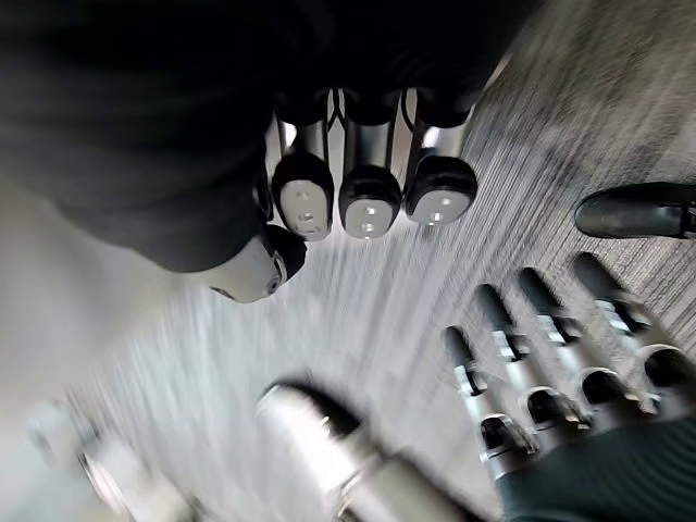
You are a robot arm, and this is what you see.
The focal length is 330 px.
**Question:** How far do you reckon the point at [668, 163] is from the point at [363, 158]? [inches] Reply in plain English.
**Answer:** Between the point at [668, 163] and the point at [363, 158], the distance is 20.4 in.

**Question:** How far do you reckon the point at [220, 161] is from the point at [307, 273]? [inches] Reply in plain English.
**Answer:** Between the point at [220, 161] and the point at [307, 273], the distance is 28.7 in.

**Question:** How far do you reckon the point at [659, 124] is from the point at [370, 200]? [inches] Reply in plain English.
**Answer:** Between the point at [659, 124] and the point at [370, 200], the distance is 20.1 in.

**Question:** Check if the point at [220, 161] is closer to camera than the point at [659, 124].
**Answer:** yes

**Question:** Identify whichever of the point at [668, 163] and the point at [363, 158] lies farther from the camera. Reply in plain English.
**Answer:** In terms of distance to the camera, between the point at [668, 163] and the point at [363, 158] the larger belongs to the point at [668, 163].

